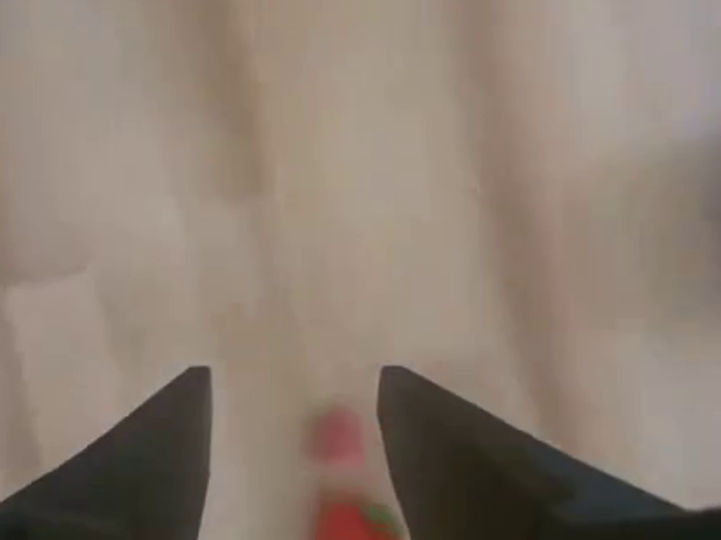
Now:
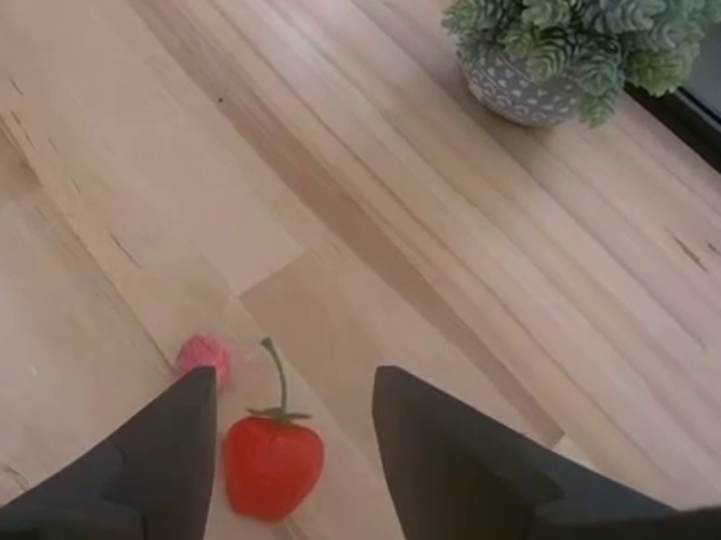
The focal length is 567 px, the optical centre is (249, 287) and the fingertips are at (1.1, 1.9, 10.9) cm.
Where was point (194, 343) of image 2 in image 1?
[339, 414]
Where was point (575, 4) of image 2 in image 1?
out of view
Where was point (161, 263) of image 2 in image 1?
[347, 326]
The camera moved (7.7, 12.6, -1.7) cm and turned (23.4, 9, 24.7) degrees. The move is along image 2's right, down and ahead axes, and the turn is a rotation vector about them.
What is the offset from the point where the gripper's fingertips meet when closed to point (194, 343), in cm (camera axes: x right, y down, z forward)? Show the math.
Match in image 1: (339, 414)
Lens distortion: small
With the camera's turn undone = (339, 414) rotated by (-23.4, -9, -24.7) degrees = (366, 642)
Parallax in y = 642 - 343 = 299 px
Pixels from centre = 642 - 287 = 355 px
Depth = (focal length · move down - pixels from centre · move ahead) / parallax = (567 · 12.6 - 355 · (-1.7)) / 299 = (7144.2 - (-603.5)) / 299 = 7747.7 / 299 = 25.9 cm
Right of the camera = (x - centre x) · depth / focal length = (194 - 249) · 25.9 / 567 = -2.5 cm
Down from the camera = (y - centre y) · depth / focal length = (343 - 287) · 25.9 / 567 = 2.6 cm
From the fingertips = (right, down, depth) - fingertips = (-2.5, 2.6, 25.9) - (1.1, 1.9, 10.9) = (-3.6, 0.7, 15.0) cm
If I closed now, would that point be between the fingertips? no
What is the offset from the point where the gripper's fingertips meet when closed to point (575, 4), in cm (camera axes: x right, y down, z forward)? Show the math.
Match in image 1: out of view, so can't triangulate
Estimated depth ≈ 27.0 cm
Right of the camera ≈ 15.7 cm
Down from the camera ≈ -13.7 cm
From the fingertips = (right, down, depth) - fingertips = (15.7, -13.7, 27.0) - (1.1, 1.9, 10.9) = (14.6, -15.6, 16.1) cm
If I closed now, would that point be between the fingertips? no
